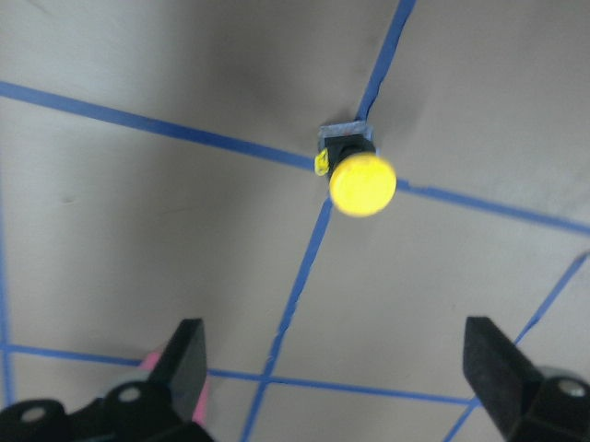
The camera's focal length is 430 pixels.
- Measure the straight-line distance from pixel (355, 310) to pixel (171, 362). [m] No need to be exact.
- Roughly 0.30 m.
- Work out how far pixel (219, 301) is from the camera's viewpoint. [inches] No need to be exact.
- Roughly 15 in.
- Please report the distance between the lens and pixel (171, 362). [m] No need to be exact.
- Roughly 0.11 m.
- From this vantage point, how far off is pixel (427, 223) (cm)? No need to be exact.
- Roughly 36 cm.
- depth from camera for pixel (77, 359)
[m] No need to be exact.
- Roughly 0.40 m.
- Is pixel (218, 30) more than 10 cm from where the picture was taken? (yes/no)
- Yes.
